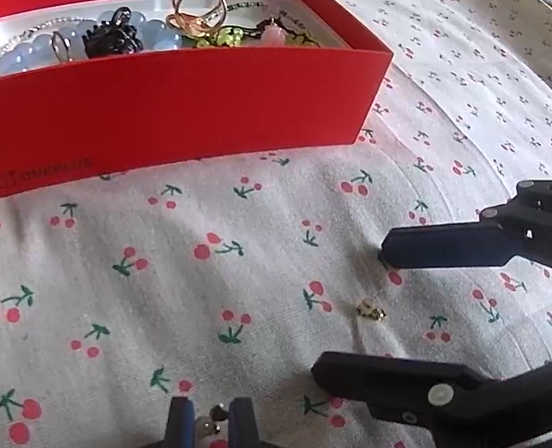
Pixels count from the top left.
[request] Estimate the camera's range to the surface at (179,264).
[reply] 15.3 centimetres
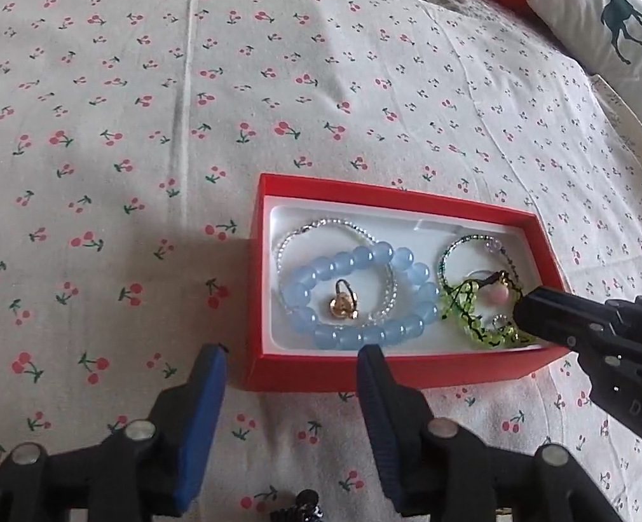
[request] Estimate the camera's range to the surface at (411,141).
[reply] 29.8 centimetres
